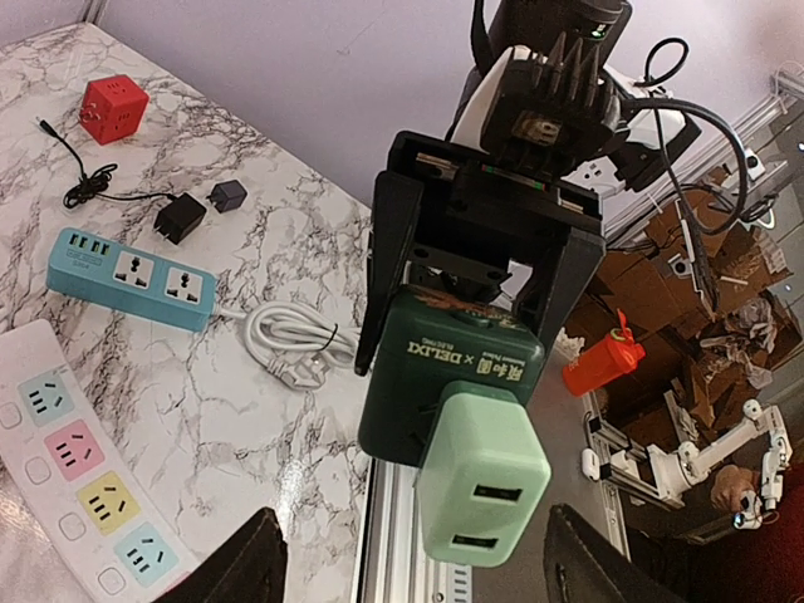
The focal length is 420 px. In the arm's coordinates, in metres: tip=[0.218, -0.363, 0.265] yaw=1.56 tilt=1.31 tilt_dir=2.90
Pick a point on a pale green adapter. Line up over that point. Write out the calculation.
Pale green adapter: at (484, 478)
Going straight down, the gripper lands at: (185, 583)
Gap right in the picture ~ 0.010 m
Gap up in the picture ~ 0.011 m
Picture right, in the arm's axes = (cos(yaw), sin(yaw)) = (cos(1.56), sin(1.56)) = (0.011, 1.000)
Picture up, in the arm's axes = (-sin(yaw), cos(yaw)) = (-1.000, 0.011)
Move = gap right * picture right + gap up * picture up = 0.010 * (0.011, 1.000) + 0.011 * (-1.000, 0.011) = (-0.011, 0.010) m
New position = tip + move = (0.218, -0.363) + (-0.011, 0.010) = (0.207, -0.353) m
Distance to move = sqrt((-0.011)**2 + 0.010**2) = 0.015 m
Lined up before the move (within 0.02 m)? 0.015 < 0.02, so yes
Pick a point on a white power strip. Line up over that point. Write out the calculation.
White power strip: at (109, 534)
Going straight down, the gripper lands at: (185, 583)
Gap right in the picture ~ -0.063 m
Gap up in the picture ~ 0.012 m
Picture right, in the arm's axes = (cos(yaw), sin(yaw)) = (cos(1.56), sin(1.56)) = (0.011, 1.000)
Picture up, in the arm's axes = (-sin(yaw), cos(yaw)) = (-1.000, 0.011)
Move = gap right * picture right + gap up * picture up = -0.063 * (0.011, 1.000) + 0.012 * (-1.000, 0.011) = (-0.013, -0.063) m
New position = tip + move = (0.218, -0.363) + (-0.013, -0.063) = (0.205, -0.426) m
Distance to move = sqrt((-0.013)**2 + (-0.063)**2) = 0.064 m
Lined up before the move (within 0.02 m)? 0.064 >= 0.02, so no
